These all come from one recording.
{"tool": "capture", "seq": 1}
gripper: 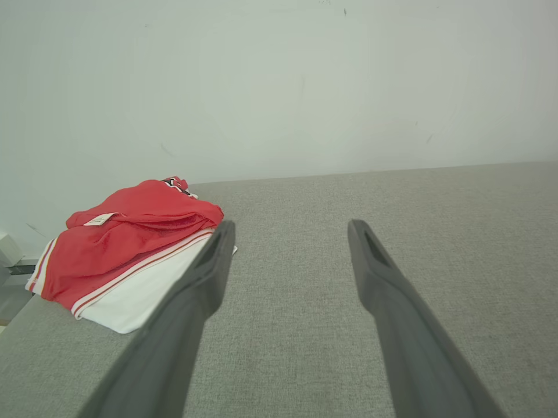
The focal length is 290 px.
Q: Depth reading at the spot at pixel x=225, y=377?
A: Around 8.5 in.
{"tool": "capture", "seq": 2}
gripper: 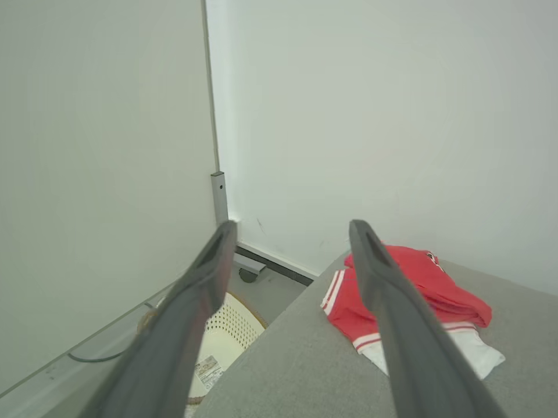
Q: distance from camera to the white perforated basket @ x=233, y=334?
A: Around 29.7 in.
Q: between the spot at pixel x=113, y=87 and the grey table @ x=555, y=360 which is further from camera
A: The spot at pixel x=113, y=87.
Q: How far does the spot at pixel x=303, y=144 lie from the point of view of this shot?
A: Around 32.2 in.
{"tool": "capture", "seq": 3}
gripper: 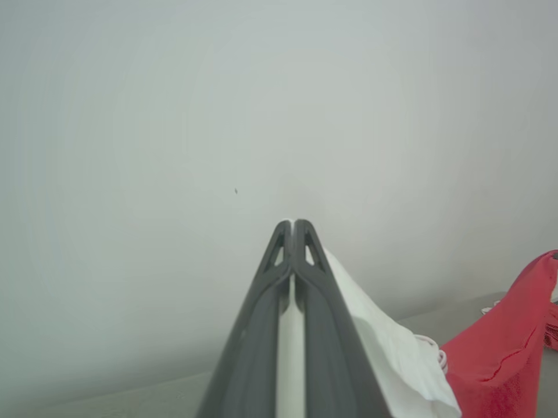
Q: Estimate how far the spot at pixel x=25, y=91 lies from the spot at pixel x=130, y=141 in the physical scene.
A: Around 4.9 in.
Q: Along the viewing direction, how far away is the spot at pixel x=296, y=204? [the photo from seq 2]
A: Around 35.3 in.
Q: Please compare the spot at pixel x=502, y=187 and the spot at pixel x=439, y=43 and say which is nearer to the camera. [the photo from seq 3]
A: The spot at pixel x=439, y=43.
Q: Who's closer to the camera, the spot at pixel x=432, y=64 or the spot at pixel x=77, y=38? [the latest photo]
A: The spot at pixel x=77, y=38.
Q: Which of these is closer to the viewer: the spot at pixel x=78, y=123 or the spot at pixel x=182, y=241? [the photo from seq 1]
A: The spot at pixel x=182, y=241.
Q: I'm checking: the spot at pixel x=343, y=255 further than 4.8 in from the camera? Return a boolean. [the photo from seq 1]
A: True
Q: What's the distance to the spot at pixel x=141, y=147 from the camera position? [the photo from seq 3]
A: Around 15.8 in.
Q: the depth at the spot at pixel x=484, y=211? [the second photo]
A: Around 23.3 in.
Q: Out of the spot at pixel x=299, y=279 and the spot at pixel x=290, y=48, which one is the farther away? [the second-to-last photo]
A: The spot at pixel x=299, y=279.
